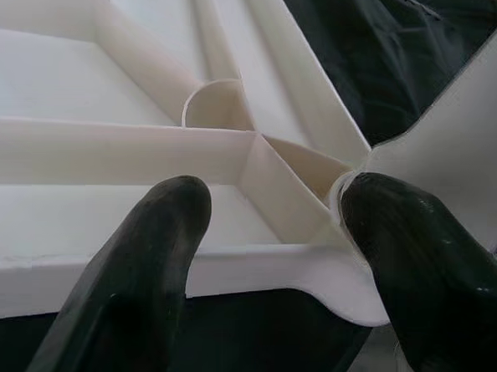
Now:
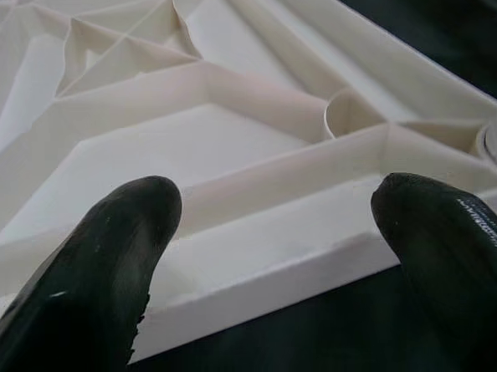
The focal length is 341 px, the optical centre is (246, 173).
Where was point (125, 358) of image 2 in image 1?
on the gripper
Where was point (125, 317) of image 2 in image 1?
on the gripper
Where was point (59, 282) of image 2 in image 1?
on the gripper
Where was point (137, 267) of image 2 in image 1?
on the gripper
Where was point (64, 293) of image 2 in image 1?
on the gripper
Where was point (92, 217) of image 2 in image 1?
on the gripper
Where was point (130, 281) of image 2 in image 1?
on the gripper
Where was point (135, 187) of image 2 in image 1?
on the gripper
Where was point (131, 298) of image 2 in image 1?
on the gripper
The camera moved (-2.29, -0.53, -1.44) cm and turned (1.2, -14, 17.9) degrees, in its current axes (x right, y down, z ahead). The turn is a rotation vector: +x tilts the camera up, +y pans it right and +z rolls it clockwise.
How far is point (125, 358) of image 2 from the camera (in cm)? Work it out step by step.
In image 1: it moves with the camera, so can't triangulate
Depth by eye ~ 6.6 cm
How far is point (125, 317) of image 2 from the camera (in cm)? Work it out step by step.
In image 1: it moves with the camera, so can't triangulate
Depth by eye ~ 6.5 cm
